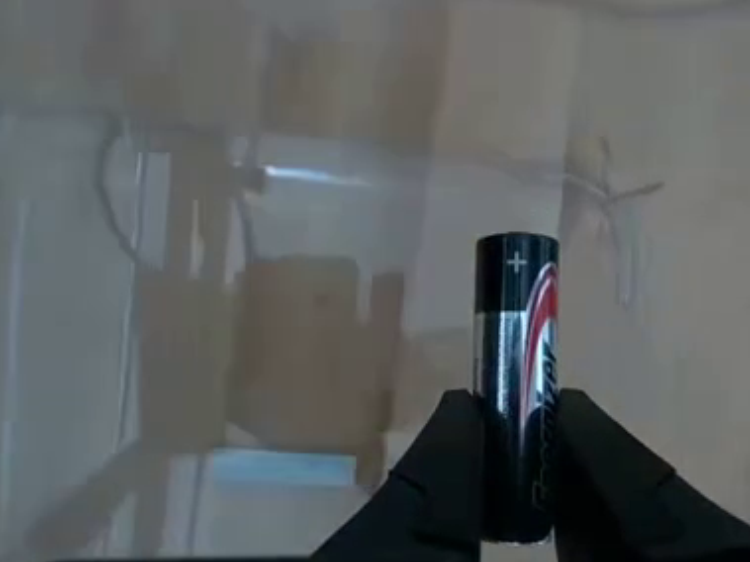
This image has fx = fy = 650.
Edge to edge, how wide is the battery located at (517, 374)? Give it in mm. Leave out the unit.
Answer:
12
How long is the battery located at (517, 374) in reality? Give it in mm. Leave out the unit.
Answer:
44
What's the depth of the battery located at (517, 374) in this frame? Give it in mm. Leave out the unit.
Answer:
93
